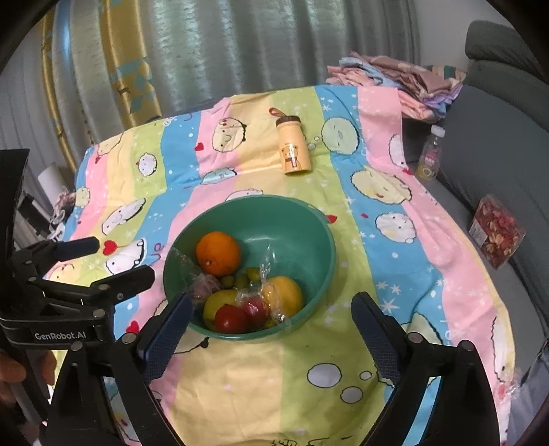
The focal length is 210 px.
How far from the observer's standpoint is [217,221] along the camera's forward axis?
12.31 inches

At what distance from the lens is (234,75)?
748 millimetres

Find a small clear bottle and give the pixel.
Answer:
(429, 157)

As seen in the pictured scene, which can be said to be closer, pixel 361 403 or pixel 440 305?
pixel 361 403

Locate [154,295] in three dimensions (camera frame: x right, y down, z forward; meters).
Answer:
(-0.187, 0.096, 0.289)

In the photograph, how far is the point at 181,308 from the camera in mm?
95

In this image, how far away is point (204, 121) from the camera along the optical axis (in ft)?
1.708

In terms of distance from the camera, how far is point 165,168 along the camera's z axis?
56.2cm

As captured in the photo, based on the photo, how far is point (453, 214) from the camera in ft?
1.204

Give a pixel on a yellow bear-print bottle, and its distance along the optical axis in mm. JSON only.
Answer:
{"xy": [293, 145], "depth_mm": 460}

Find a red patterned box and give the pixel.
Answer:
(495, 230)

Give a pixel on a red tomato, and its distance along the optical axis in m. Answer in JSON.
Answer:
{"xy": [231, 318], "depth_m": 0.189}

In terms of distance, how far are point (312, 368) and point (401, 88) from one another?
660 millimetres

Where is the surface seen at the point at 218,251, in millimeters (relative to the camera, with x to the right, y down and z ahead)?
(-73, 22, 278)

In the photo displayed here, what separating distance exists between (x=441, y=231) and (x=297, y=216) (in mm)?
308

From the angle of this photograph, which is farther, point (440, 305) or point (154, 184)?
point (154, 184)

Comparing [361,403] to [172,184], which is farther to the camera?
[172,184]

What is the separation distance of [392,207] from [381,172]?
15.9 cm

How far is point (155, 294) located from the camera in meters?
0.289

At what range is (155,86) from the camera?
0.732 meters

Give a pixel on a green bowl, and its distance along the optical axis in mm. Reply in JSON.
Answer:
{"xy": [302, 219], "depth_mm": 289}

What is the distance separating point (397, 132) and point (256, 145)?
402mm

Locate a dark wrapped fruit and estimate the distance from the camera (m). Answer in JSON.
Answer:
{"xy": [202, 286], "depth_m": 0.250}
